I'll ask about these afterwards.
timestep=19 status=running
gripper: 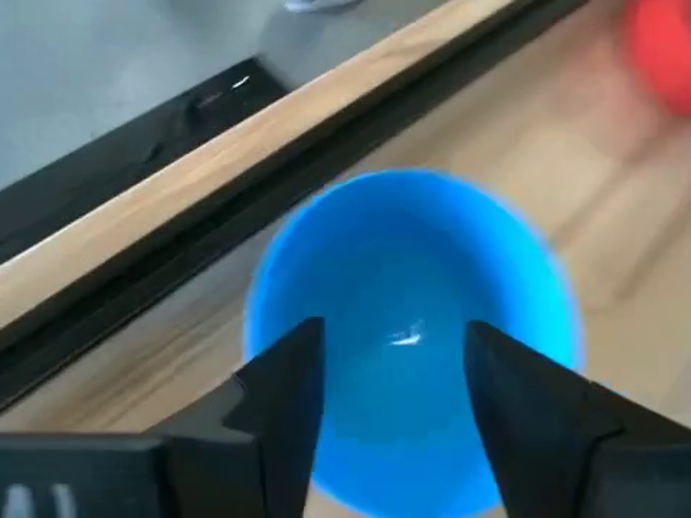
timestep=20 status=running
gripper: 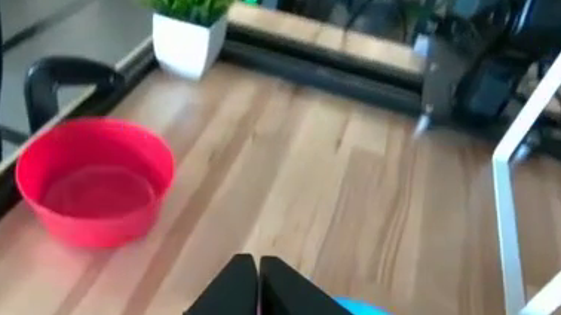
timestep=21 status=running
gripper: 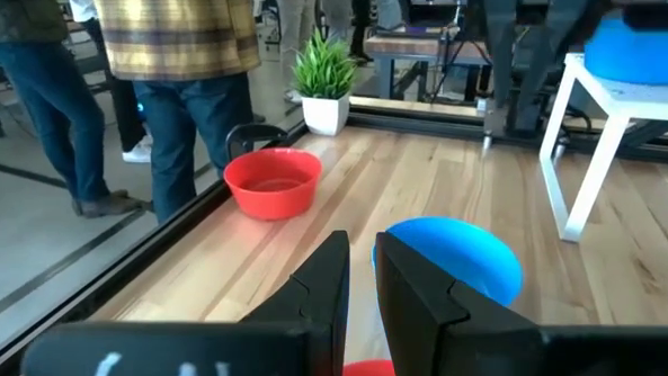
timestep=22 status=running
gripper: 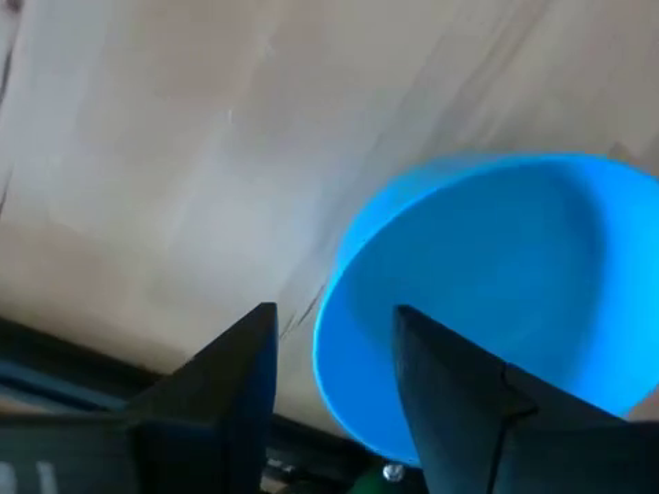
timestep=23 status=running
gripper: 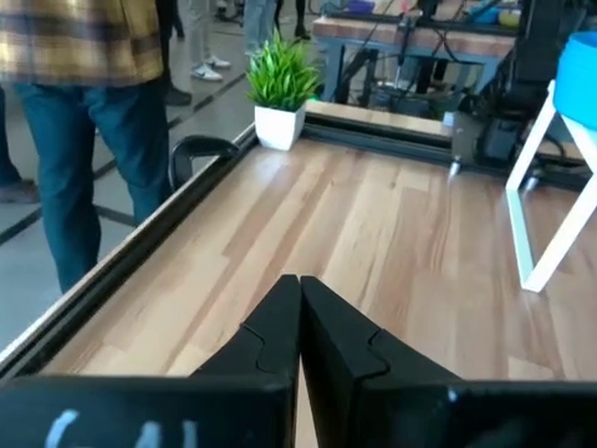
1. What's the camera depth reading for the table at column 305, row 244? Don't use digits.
four hundred seventy-six millimetres
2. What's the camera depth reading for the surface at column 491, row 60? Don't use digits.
one thousand five hundred eighteen millimetres
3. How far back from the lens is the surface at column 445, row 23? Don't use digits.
one thousand six hundred thirty-seven millimetres
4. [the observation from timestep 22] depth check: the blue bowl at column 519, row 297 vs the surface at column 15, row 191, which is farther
the blue bowl at column 519, row 297
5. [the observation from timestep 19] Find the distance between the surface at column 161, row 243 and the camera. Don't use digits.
one hundred sixty-two millimetres
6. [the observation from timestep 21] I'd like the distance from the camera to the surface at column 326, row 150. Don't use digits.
six hundred eighteen millimetres
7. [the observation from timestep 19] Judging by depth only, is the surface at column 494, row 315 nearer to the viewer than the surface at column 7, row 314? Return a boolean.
false
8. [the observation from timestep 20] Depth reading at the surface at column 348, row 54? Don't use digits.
six hundred forty-eight millimetres
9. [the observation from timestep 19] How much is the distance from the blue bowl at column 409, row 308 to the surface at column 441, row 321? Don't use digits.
thirteen millimetres
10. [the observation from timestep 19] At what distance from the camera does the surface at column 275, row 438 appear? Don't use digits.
sixty-one millimetres
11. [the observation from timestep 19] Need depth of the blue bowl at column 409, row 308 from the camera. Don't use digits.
one hundred seventy-seven millimetres
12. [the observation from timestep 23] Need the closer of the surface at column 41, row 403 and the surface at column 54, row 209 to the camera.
the surface at column 41, row 403
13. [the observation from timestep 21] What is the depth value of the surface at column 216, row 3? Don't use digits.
seven hundred sixty-one millimetres
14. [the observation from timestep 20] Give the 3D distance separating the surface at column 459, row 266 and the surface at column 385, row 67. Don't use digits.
three hundred three millimetres
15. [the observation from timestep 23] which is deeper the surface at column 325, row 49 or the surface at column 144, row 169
the surface at column 325, row 49
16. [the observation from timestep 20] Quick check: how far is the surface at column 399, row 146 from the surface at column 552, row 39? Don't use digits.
one hundred sixty-eight millimetres
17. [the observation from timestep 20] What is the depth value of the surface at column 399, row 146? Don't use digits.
five hundred forty-four millimetres
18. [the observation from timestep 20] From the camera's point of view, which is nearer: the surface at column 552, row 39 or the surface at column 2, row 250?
the surface at column 2, row 250
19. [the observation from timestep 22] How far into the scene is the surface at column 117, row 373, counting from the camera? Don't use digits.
one hundred eighty-four millimetres
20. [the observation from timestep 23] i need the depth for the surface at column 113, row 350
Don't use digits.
three hundred thirty-eight millimetres
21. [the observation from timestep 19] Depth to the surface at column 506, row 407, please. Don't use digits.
eighty-two millimetres
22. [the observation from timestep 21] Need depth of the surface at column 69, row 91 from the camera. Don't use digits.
one thousand five hundred seventy-three millimetres
